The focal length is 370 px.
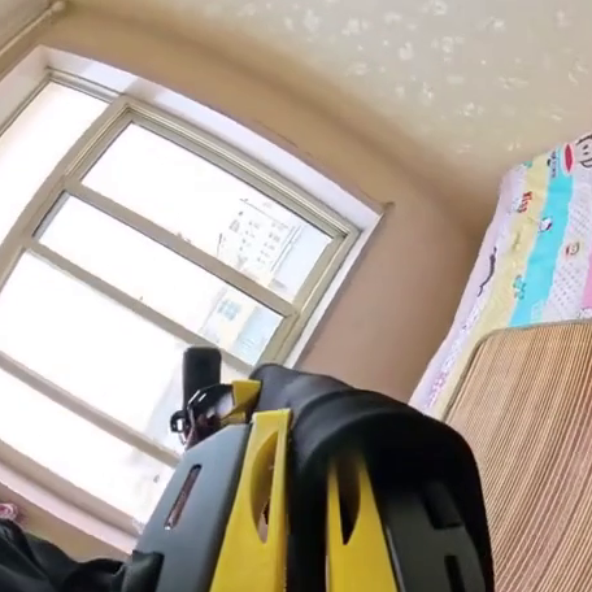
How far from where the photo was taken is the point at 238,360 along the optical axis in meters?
1.68

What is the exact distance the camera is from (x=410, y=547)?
0.199ft

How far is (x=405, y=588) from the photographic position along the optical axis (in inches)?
2.02

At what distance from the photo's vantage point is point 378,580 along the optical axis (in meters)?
0.05

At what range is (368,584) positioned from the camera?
0.05 m
